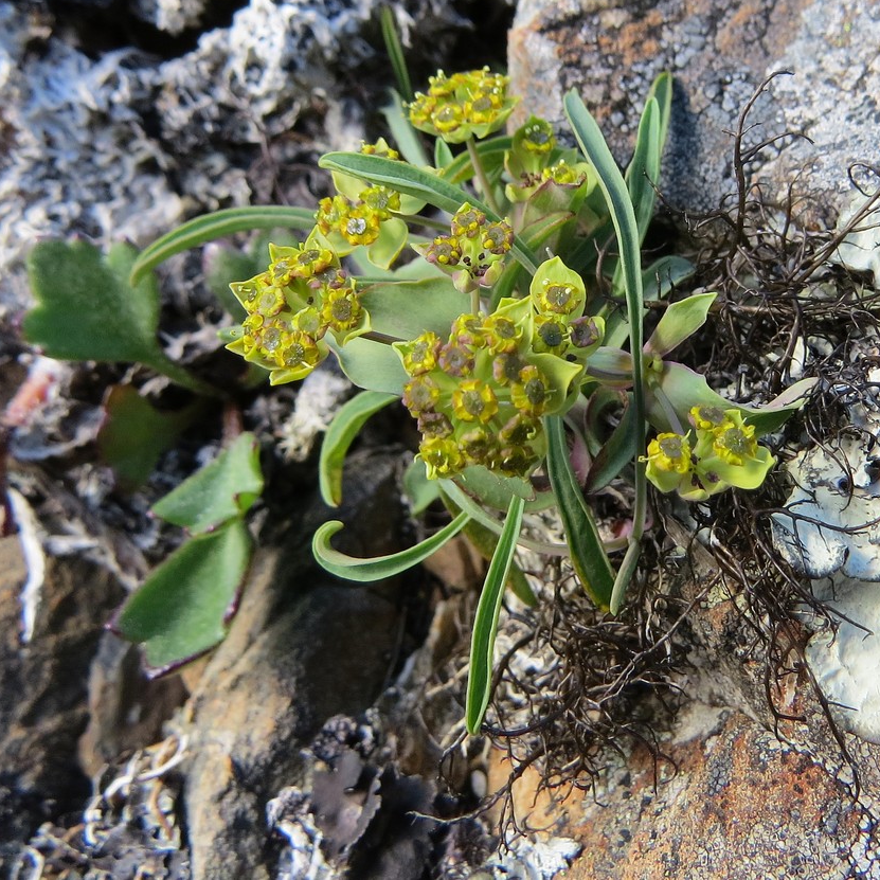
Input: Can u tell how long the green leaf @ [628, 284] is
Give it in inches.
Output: 1.8 inches end to end.
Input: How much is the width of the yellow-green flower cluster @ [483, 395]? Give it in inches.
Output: That'd be about 0.5 inches.
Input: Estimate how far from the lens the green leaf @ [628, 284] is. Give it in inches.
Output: I'd estimate 3.6 inches.
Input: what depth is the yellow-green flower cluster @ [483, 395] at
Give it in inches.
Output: Its depth is about 3.0 inches.
